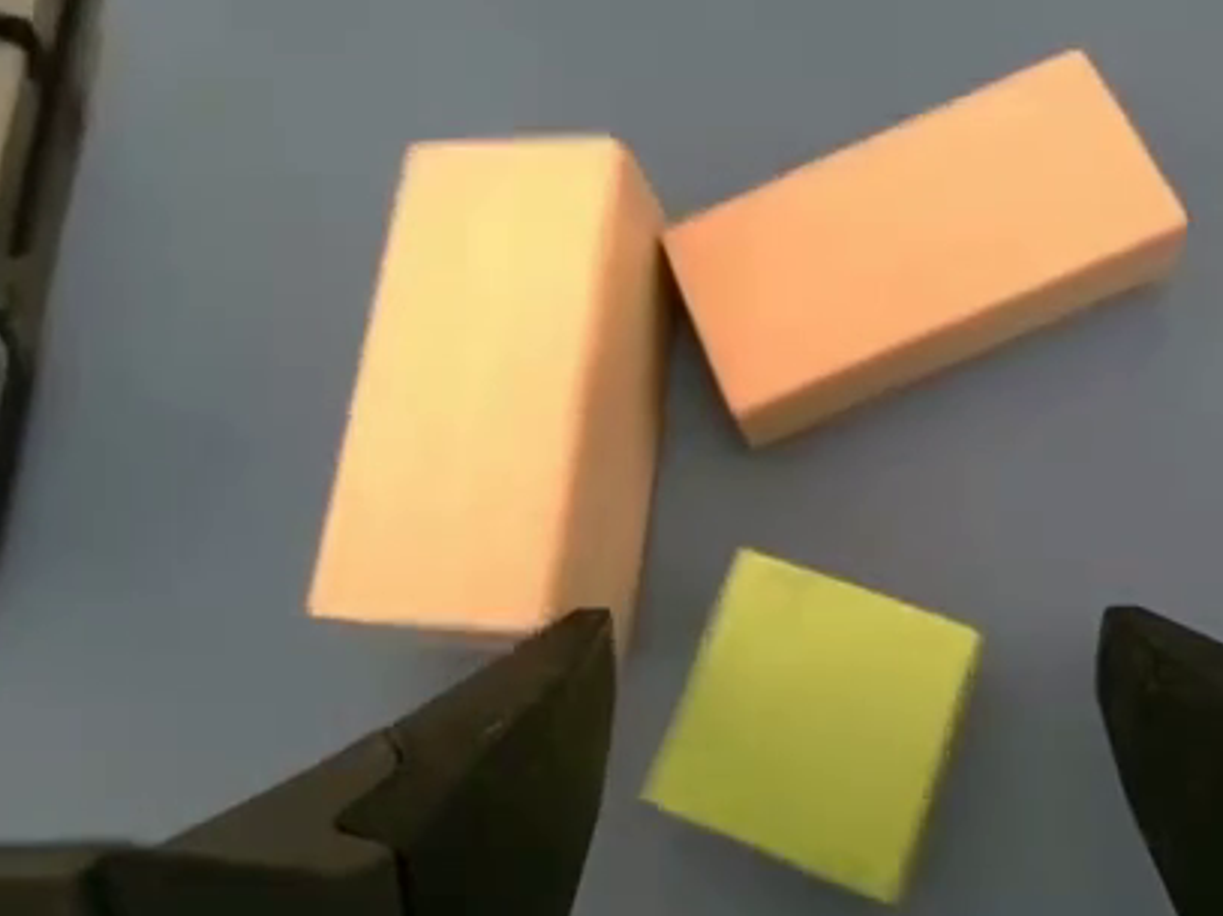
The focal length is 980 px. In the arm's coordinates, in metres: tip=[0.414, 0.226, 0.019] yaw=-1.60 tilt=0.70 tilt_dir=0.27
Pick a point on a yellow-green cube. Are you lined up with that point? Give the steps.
Yellow-green cube: pixel (815, 722)
Where the gripper would land if it went straight down: (852, 645)
Error right in the picture ≈ -0.002 m
Error up in the picture ≈ -0.009 m
Picture right, in the arm's axes = (cos(yaw), sin(yaw)) = (cos(-1.60), sin(-1.60)) = (-0.029, -1.000)
Picture up, in the arm's axes = (-sin(yaw), cos(yaw)) = (1.000, -0.029)
Move = error right × picture right + error up × picture up = -0.002 × (-0.029, -1.000) + (-0.009) × (1.000, -0.029) = (-0.009, 0.002) m
Goal = tip + move = (0.414, 0.226) + (-0.009, 0.002) = (0.405, 0.228) m
Length of the move = √((-0.009)² + 0.002²) = 0.009 m
Lined up (within 0.02 m)? 0.009 < 0.02, so yes
